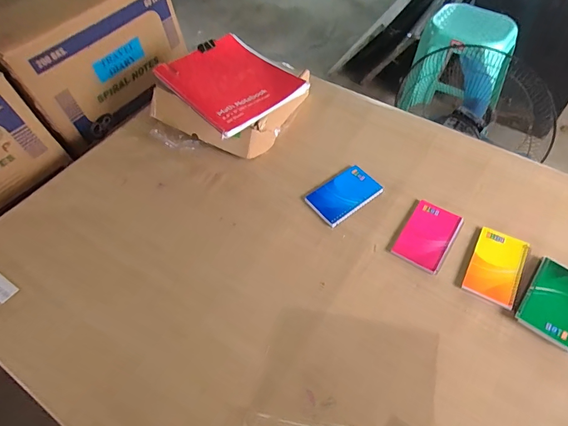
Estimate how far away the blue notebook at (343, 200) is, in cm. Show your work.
Endpoints: (317, 214), (370, 176)
Real size ≈ 12.5 cm
Size in pixels = sqrt((370 - 317)^2 + (214 - 176)^2) = 65 px
Focal length ≈ 380 px
Distance from the camera = focal length * real size / size in pixels = 380 * 12.5 / 65 = 73.1 cm
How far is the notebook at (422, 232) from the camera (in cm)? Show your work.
Endpoints: (441, 208), (412, 264)
Real size ≈ 11.1 cm
Size in pixels = sqrt((441 - 412)^2 + (264 - 208)^2) = 63 px
Distance from the camera = focal length * real size / size in pixels = 380 * 11.1 / 63 = 67.0 cm
